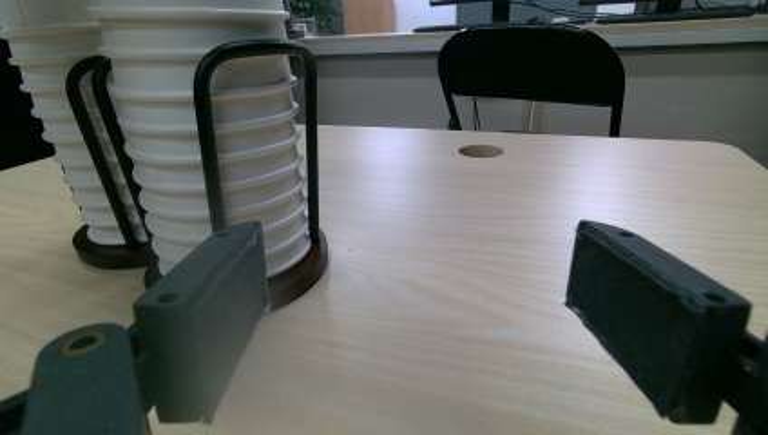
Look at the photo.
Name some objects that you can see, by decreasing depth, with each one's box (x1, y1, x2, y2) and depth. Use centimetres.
1. black folding chair: [438, 25, 625, 136], 86.3 cm
2. white paper cup stack: [0, 0, 147, 246], 20.5 cm
3. white paper cup stack: [87, 0, 312, 276], 15.6 cm

